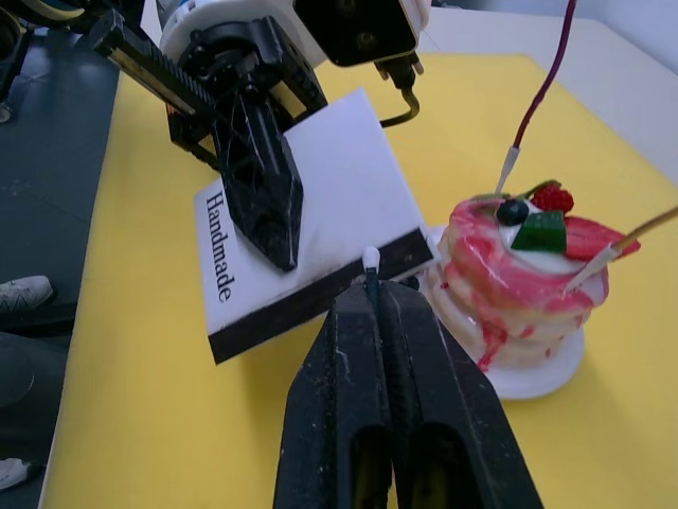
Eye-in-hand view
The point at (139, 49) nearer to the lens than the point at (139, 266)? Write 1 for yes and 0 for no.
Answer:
1
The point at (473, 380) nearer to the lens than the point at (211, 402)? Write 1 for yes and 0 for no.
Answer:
1
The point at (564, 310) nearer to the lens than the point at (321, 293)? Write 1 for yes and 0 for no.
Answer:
0
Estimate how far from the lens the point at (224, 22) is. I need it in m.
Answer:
0.165
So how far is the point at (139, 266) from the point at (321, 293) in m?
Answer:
0.151
